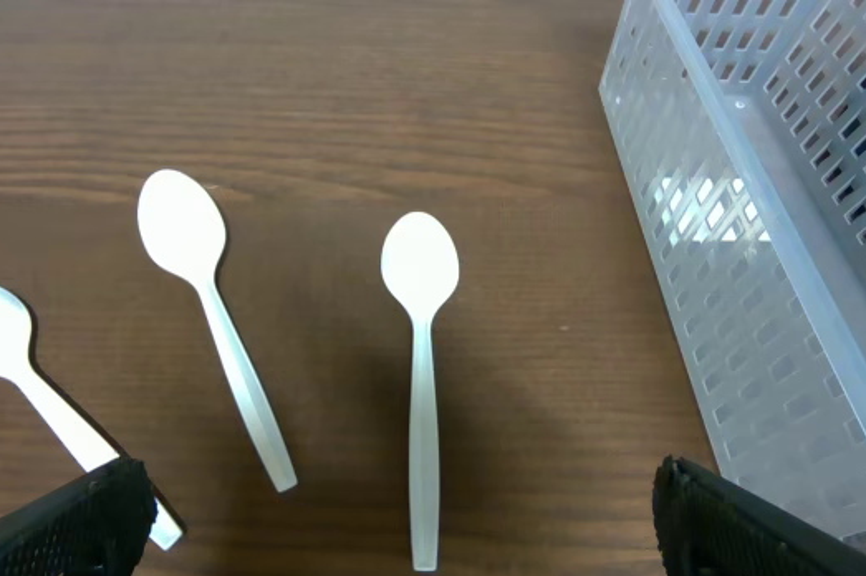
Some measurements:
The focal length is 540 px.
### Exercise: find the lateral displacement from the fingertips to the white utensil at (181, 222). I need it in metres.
Looks like 0.104 m left.

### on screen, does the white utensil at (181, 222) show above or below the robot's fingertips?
The white utensil at (181, 222) appears above the robot's fingertips in the image.

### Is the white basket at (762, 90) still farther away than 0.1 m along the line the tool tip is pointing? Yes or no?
Yes.

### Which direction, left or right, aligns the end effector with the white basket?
Right, that's it.

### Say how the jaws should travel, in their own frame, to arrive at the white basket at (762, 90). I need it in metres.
Go 0.232 m right, 0.043 m up and 0.291 m forward.

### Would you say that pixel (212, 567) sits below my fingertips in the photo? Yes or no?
Yes.

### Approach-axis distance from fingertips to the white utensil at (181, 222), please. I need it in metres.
Close to 0.181 m.

